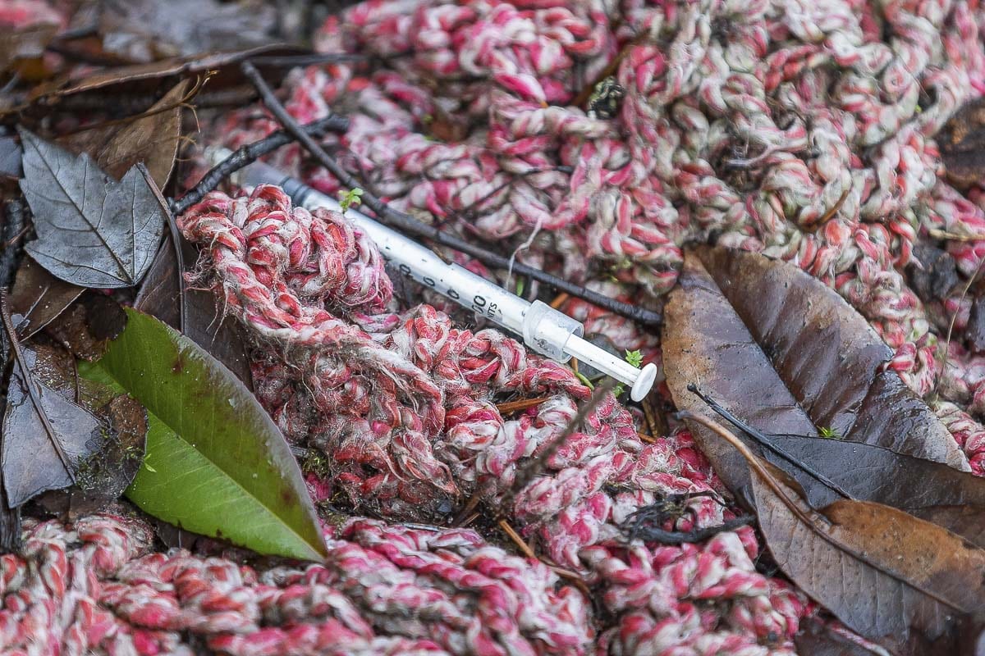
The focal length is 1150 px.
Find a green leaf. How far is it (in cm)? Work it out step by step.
Position in the image: (208, 444)
Endpoints: (120, 334), (309, 558)
Apparent size = sqrt((309 - 120)^2 + (558 - 334)^2) = 293 px
True size ≈ 6.0 cm
Distance from the camera = focal length * true size / apparent size = 1150 * 6.0 / 293 = 23.5 cm
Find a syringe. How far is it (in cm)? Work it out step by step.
Position in the image: (462, 284)
Endpoints: (210, 151), (651, 386)
Apparent size = sqrt((651 - 210)^2 + (386 - 151)^2) = 500 px
True size ≈ 11.8 cm
Distance from the camera = focal length * true size / apparent size = 1150 * 11.8 / 500 = 27.1 cm
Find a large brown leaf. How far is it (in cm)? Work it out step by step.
Position in the image: (787, 363)
Endpoints: (671, 295), (964, 469)
Apparent size = sqrt((964 - 671)^2 + (469 - 295)^2) = 341 px
True size ≈ 7.7 cm
Distance from the camera = focal length * true size / apparent size = 1150 * 7.7 / 341 = 26.0 cm
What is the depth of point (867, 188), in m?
0.28
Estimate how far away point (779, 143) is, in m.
0.27
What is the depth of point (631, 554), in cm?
23.0
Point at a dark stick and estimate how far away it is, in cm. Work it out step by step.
Position in the image: (425, 230)
Endpoints: (242, 70), (653, 324)
Apparent size = sqrt((653 - 242)^2 + (324 - 70)^2) = 483 px
True size ≈ 11.8 cm
Distance from the camera = focal length * true size / apparent size = 1150 * 11.8 / 483 = 28.1 cm
